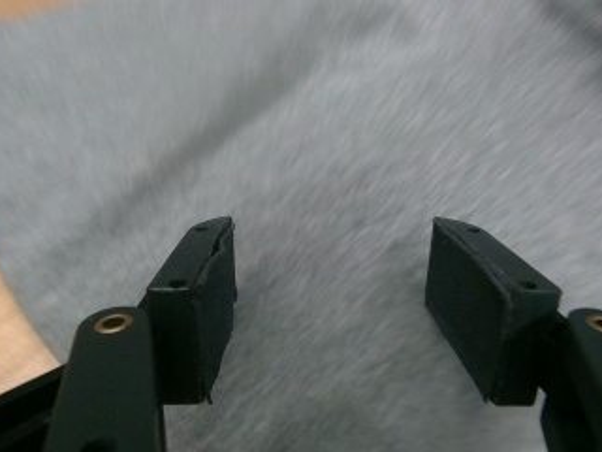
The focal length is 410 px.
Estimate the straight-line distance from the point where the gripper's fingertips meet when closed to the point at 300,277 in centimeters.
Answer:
1.1

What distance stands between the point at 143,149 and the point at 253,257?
0.057 metres

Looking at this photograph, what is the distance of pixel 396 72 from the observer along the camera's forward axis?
151 mm

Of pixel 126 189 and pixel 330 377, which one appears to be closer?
pixel 330 377

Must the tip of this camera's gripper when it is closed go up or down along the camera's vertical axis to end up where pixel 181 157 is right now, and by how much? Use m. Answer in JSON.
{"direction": "up", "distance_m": 0.031}

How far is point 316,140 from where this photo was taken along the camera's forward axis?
0.457 ft

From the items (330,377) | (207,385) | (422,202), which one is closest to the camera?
(207,385)

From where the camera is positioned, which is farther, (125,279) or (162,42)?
(162,42)

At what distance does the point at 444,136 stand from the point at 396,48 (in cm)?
4.3

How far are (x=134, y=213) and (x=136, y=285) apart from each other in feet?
0.078

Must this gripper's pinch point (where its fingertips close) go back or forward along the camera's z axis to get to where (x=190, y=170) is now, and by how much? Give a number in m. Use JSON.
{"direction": "forward", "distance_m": 0.021}

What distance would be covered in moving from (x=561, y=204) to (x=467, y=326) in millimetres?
78

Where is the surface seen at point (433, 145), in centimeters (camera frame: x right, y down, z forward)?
(4.5, -2.7, 13.9)

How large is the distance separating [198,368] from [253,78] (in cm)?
11.4

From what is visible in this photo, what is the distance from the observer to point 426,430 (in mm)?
102

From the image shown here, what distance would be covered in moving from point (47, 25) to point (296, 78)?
11.9cm

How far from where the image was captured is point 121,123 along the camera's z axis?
0.148m

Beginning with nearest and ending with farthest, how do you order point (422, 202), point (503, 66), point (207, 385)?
point (207, 385), point (422, 202), point (503, 66)

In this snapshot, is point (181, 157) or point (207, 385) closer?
point (207, 385)

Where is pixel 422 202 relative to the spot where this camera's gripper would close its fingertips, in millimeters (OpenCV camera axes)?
(31, -15, 16)

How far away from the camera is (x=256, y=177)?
13.2 cm

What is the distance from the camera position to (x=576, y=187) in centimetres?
13.6

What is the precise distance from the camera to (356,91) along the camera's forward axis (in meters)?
0.148

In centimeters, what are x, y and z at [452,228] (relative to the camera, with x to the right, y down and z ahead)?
(3.3, 0.1, 9.0)

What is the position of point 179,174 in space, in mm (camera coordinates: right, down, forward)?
(-40, -17, 134)

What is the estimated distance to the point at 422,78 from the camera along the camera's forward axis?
0.150 meters

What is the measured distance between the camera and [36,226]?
0.130 m
